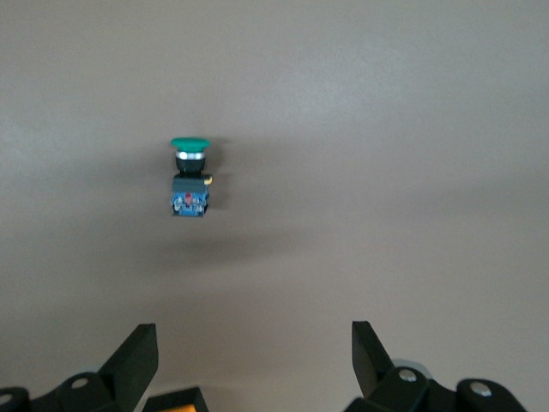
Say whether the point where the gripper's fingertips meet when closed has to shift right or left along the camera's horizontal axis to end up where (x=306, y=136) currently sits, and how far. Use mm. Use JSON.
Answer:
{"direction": "right", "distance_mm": 43}

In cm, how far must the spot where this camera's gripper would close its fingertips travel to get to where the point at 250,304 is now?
24.5

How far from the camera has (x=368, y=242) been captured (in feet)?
1.256

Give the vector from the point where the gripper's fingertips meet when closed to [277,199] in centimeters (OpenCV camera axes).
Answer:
(1.2, -6.8, 20.6)

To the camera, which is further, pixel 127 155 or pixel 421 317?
pixel 421 317

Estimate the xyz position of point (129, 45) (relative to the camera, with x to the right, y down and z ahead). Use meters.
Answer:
(-0.146, -0.161, 0.328)

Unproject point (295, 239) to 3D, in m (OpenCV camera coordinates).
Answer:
(0.022, 0.036, 0.381)

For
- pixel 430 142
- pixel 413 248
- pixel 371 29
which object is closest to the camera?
pixel 371 29

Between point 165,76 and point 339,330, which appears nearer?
point 165,76

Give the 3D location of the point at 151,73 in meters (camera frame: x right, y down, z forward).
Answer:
(-0.127, -0.136, 0.335)

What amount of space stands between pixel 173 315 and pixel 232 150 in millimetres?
213

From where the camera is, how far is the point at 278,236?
38.0cm

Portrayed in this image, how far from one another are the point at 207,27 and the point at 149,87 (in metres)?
0.084

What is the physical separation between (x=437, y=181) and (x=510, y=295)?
0.178 meters

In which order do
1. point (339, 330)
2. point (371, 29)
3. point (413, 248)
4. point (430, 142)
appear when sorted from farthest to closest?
point (339, 330) → point (413, 248) → point (430, 142) → point (371, 29)

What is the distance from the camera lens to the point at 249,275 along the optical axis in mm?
391

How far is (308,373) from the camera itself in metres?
0.426

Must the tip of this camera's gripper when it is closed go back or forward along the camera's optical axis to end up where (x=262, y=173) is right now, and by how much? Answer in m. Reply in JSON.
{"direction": "forward", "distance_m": 0.199}

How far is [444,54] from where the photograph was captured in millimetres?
333

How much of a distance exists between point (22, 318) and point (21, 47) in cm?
30.9

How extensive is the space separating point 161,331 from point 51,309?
0.444 ft

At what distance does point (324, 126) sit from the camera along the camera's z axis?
350 millimetres

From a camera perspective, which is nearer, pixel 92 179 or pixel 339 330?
pixel 92 179

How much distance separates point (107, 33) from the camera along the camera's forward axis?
0.325 meters

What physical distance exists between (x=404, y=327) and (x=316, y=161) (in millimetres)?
236

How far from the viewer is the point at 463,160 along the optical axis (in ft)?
1.182

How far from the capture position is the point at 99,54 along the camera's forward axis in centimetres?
33.0
